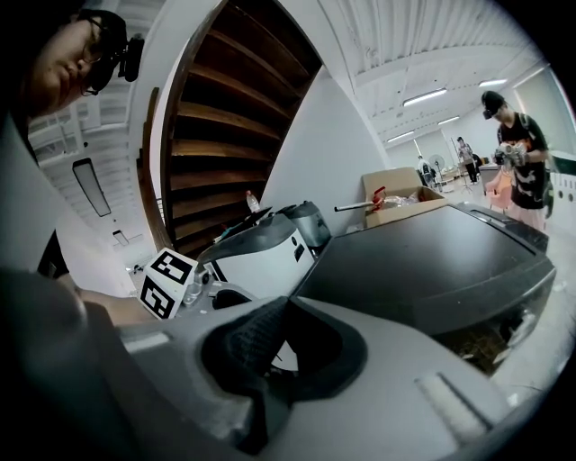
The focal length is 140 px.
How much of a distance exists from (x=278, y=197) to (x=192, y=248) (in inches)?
53.32

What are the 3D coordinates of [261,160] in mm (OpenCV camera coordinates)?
(-320, -850, 1545)

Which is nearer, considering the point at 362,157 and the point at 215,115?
the point at 215,115

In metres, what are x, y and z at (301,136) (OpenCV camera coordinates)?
(0.163, -1.129, 1.444)

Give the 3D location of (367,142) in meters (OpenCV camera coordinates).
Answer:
(0.861, -0.938, 1.186)

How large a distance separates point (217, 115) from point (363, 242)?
131.8cm

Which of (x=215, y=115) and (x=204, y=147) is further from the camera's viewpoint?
(x=204, y=147)

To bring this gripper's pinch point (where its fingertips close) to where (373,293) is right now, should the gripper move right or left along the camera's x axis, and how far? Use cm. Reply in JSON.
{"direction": "right", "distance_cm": 18.9}

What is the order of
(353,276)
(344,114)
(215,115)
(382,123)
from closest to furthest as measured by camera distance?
(353,276)
(215,115)
(344,114)
(382,123)

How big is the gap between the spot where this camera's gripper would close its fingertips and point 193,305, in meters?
0.147

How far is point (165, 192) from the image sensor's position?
0.844 m

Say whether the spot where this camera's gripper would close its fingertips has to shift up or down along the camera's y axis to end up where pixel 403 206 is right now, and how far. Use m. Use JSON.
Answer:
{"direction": "up", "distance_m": 0.193}

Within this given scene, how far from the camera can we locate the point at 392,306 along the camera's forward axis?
0.187m

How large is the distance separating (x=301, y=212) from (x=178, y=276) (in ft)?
3.766

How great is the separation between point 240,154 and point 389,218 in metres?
1.406

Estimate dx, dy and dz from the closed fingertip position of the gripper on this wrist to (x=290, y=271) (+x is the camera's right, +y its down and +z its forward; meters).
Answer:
(0.019, 0.138, 0.500)

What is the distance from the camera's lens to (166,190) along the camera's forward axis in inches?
32.90

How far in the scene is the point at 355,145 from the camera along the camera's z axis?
4.092 ft

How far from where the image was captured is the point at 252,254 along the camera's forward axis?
536 millimetres

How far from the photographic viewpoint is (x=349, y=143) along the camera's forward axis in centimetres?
126.7

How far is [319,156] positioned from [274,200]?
865mm

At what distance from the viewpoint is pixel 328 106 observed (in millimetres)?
1184

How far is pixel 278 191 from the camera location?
1.860 meters

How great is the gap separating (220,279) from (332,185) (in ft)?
4.851

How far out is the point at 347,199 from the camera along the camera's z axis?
1500mm

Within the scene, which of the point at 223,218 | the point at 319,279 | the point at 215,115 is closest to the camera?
the point at 319,279
